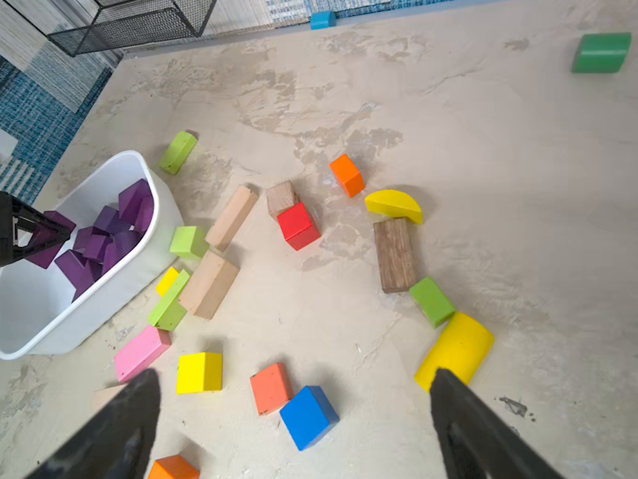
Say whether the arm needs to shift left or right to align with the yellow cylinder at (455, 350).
In this image, the yellow cylinder at (455, 350) sits on the gripper's right.
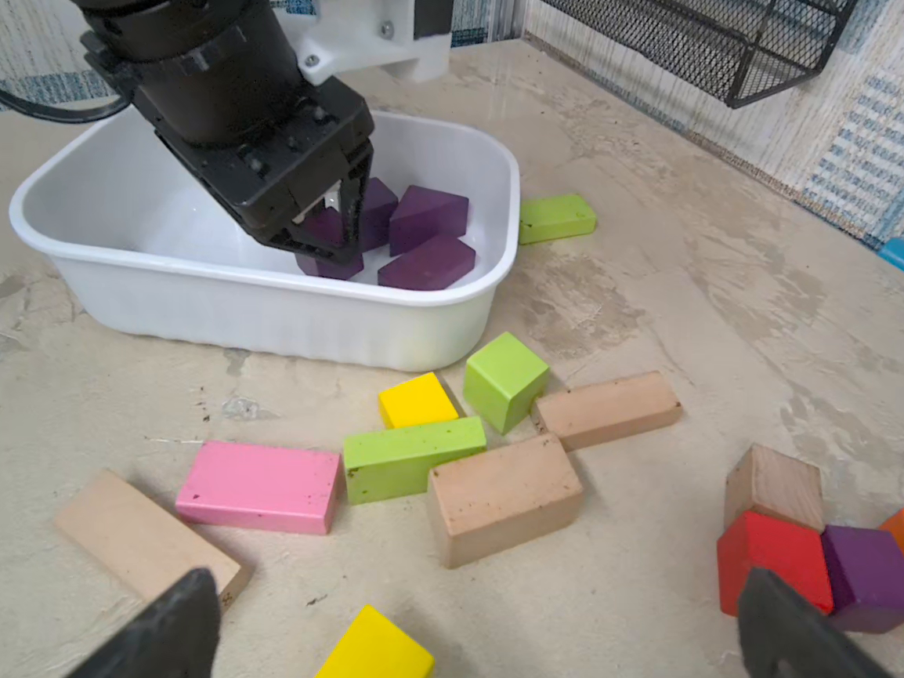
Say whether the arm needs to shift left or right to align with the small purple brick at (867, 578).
In this image, the small purple brick at (867, 578) sits on the gripper's right.
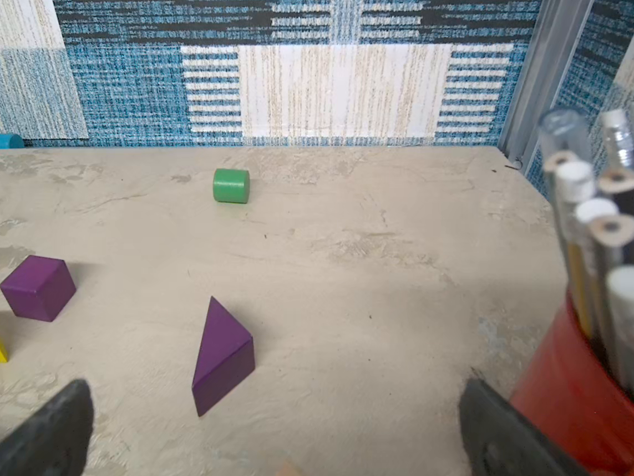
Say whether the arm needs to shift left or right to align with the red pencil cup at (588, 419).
In this image, the red pencil cup at (588, 419) sits on the gripper's right.
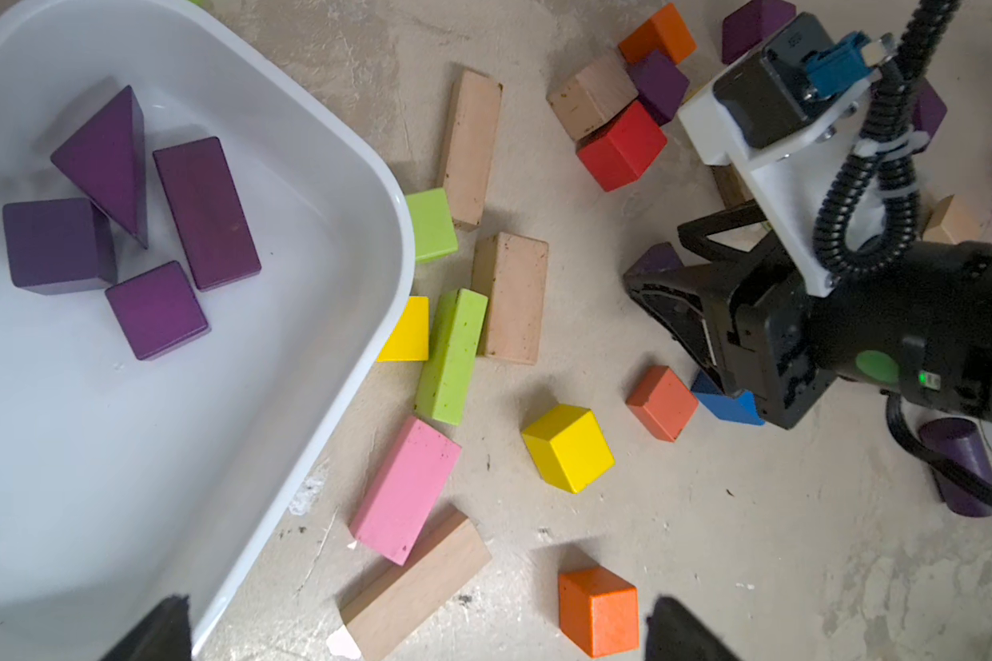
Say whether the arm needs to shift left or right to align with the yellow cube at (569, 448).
In this image, the yellow cube at (569, 448) sits on the gripper's right.
